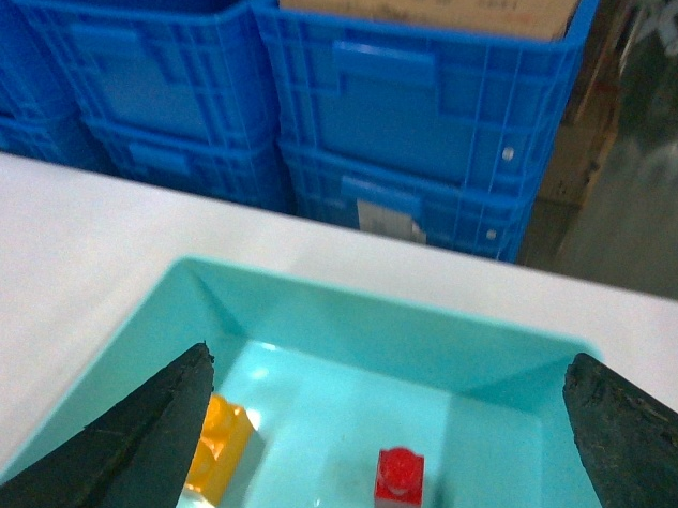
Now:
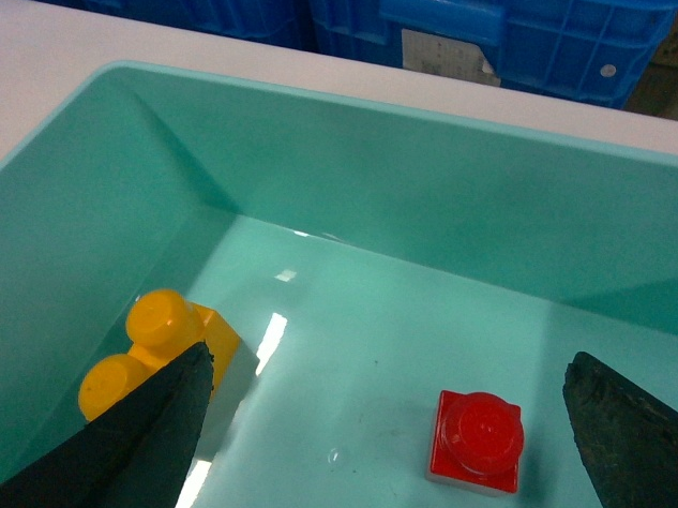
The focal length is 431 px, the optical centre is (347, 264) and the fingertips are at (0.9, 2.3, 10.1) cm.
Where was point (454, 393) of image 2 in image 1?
[385, 449]
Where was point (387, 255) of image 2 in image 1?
[348, 366]
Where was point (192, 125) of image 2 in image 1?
[225, 290]
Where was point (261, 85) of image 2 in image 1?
[273, 272]
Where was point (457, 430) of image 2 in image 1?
[386, 468]
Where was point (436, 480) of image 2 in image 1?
[378, 505]
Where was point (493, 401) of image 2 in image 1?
[406, 450]
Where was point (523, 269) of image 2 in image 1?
[433, 374]
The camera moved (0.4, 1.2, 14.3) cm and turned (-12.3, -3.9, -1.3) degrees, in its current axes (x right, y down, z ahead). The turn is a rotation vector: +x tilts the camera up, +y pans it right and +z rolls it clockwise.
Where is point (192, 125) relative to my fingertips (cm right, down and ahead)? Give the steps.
Match in image 1: (225, 290)
Lens distortion: small
Without the rotation = (225, 290) rotated by (12.3, 3.9, 1.3) degrees = (256, 195)
Shift in y = 195 − 125 = 70 px
Pixels from centre = 195 − 264 = -69 px
Depth = (focal length × move down − pixels from centre × move ahead) ÷ shift = (431 × 1.2 − (-69) × 14.3) ÷ 70 = (517.2 − (-986.7)) ÷ 70 = 1503.9 ÷ 70 = 21.5 cm
Right of the camera = (x − centre x) × depth ÷ focal length = (192 − 347) × 21.5 ÷ 431 = -7.7 cm
Down from the camera = (y − centre y) × depth ÷ focal length = (125 − 264) × 21.5 ÷ 431 = -6.9 cm
From the fingertips = (right, down, depth) − fingertips = (-7.7, -6.9, 21.5) − (0.9, 2.3, 10.1) = (-8.6, -9.2, 11.4) cm
Would closing now pinch that exact spot? no
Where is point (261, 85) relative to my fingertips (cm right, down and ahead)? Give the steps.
Match in image 1: (273, 272)
Lens distortion: small
Without the rotation = (273, 272) rotated by (12.3, 3.9, 1.3) degrees = (303, 177)
Shift in y = 177 − 85 = 92 px
Pixels from centre = 177 − 264 = -87 px
Depth = (focal length × move down − pixels from centre × move ahead) ÷ shift = (431 × 1.2 − (-87) × 14.3) ÷ 92 = (517.2 − (-1244.1)) ÷ 92 = 1761.3 ÷ 92 = 19.1 cm
Right of the camera = (x − centre x) × depth ÷ focal length = (261 − 347) × 19.1 ÷ 431 = -3.8 cm
Down from the camera = (y − centre y) × depth ÷ focal length = (85 − 264) × 19.1 ÷ 431 = -7.9 cm
From the fingertips = (right, down, depth) − fingertips = (-3.8, -7.9, 19.1) − (0.9, 2.3, 10.1) = (-4.7, -10.2, 9.0) cm
Would closing now pinch that exact spot? no
